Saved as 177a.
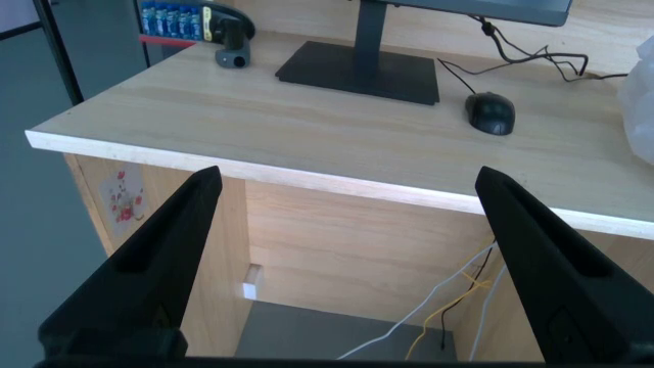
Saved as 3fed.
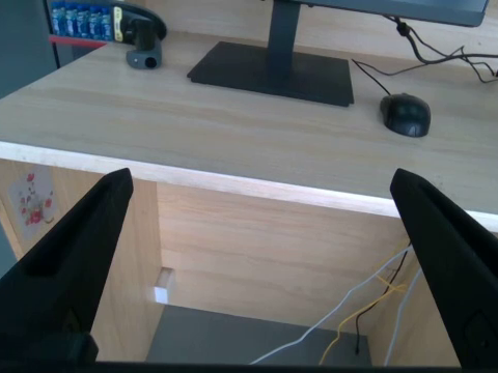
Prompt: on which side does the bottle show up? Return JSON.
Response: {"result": "left"}

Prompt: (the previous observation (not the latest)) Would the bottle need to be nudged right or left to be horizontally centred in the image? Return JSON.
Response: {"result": "right"}

